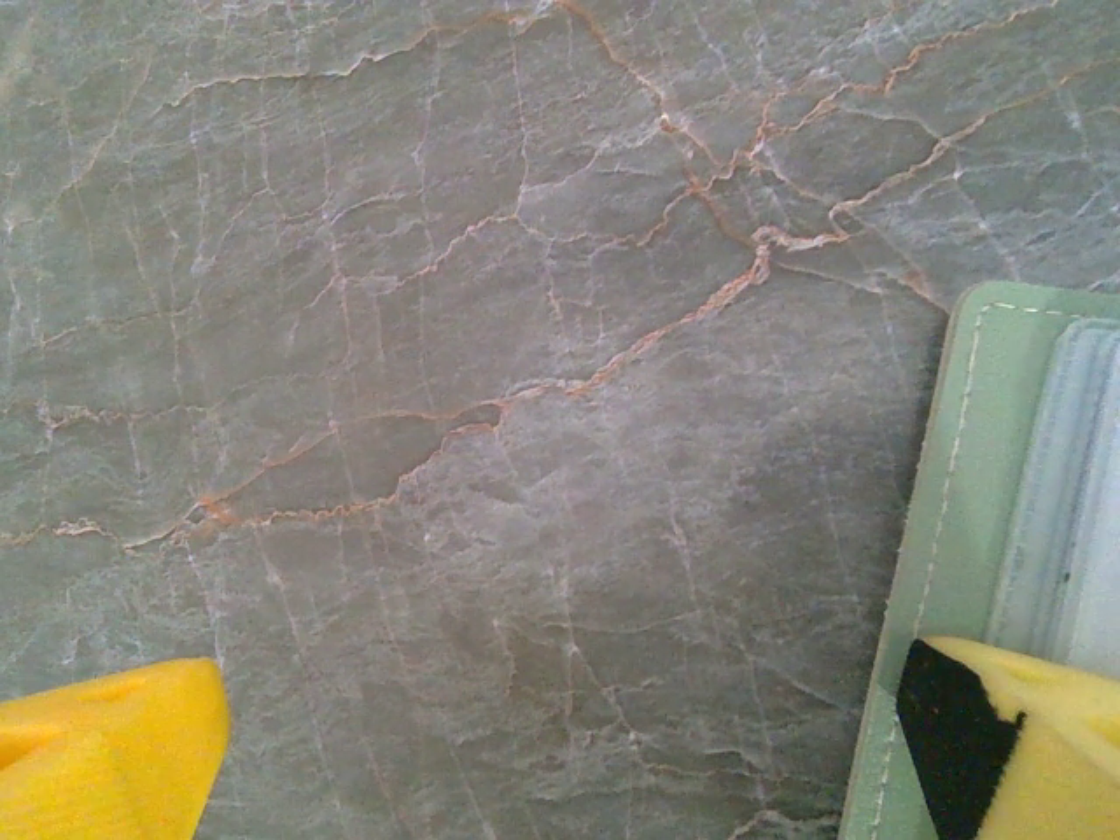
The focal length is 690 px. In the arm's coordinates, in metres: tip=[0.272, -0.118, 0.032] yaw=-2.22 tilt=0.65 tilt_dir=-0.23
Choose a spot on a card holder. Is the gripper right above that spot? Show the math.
Card holder: pixel (945, 560)
Going straight down, the gripper lands at: (603, 644)
Offset right in the image ≈ 0.053 m
Offset up in the image ≈ 0.015 m
Image right, in the arm's axes = (cos(yaw), sin(yaw)) = (cos(-2.22), sin(-2.22)) = (-0.605, -0.797)
Image up, in the arm's axes = (-sin(yaw), cos(yaw)) = (0.797, -0.605)
Move = offset right × image right + offset up × image up = 0.053 × (-0.605, -0.797) + 0.015 × (0.797, -0.605) = (-0.020, -0.051) m
Target = tip + move = (0.272, -0.118) + (-0.020, -0.051) = (0.252, -0.169) m
Length of the move = √((-0.020)² + (-0.051)²) = 0.055 m
Lined up (within 0.02 m)? 0.055 ≥ 0.02, so no
